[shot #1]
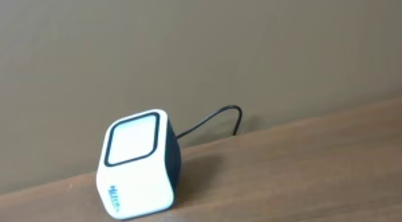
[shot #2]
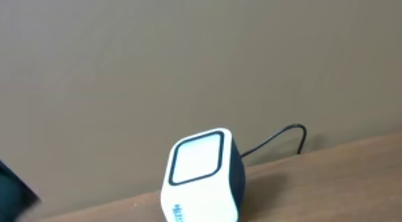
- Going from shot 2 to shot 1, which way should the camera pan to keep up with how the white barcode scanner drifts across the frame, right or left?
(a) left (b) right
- a
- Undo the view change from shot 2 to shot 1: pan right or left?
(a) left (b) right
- a
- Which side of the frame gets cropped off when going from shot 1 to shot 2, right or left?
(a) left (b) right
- b
